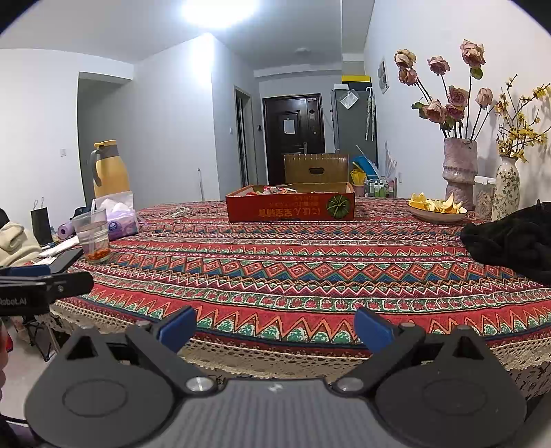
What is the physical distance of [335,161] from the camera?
1.42 m

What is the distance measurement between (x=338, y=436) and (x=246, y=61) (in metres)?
4.86

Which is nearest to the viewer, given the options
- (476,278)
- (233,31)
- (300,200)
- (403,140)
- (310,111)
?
(476,278)

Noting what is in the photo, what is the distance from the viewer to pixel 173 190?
10.419ft

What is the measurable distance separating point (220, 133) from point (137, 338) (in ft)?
10.94

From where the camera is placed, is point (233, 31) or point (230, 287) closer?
point (230, 287)

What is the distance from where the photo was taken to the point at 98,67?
205.1cm

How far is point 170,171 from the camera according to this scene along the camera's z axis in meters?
3.08

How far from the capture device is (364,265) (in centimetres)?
36.3

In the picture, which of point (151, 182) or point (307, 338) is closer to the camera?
point (307, 338)

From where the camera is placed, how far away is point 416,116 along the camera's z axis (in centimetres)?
130.5

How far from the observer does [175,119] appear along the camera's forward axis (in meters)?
2.81

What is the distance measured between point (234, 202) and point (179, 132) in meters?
2.86

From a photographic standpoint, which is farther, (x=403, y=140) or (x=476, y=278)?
(x=403, y=140)

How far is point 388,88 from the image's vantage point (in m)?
1.84

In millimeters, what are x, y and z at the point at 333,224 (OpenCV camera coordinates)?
(128, -55, 574)

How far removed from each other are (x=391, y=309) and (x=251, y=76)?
4965mm

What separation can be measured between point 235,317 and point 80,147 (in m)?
4.92

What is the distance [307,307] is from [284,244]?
216 millimetres

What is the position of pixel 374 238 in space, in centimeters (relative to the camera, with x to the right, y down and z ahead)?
(18.8, -2.0, 46.8)

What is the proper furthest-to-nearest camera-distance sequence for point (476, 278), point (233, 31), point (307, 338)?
1. point (233, 31)
2. point (476, 278)
3. point (307, 338)

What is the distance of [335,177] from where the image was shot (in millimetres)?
1425

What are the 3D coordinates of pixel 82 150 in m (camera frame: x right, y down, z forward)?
(-3.430, -1.736, 3.279)
